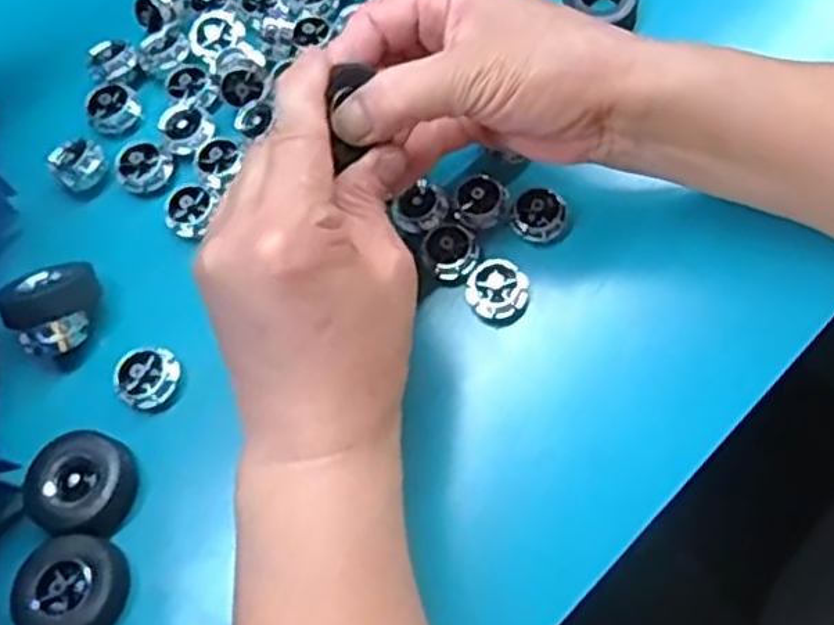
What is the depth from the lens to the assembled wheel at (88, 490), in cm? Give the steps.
Opposite edges: (22, 484), (138, 484)
Real size across the view ≈ 4.6 cm
Apparent size = 138 − 22 = 116 px
Focal length ≈ 870 px
Depth = focal length × real size / apparent size = 870 × 4.6 / 116 = 34.5 cm
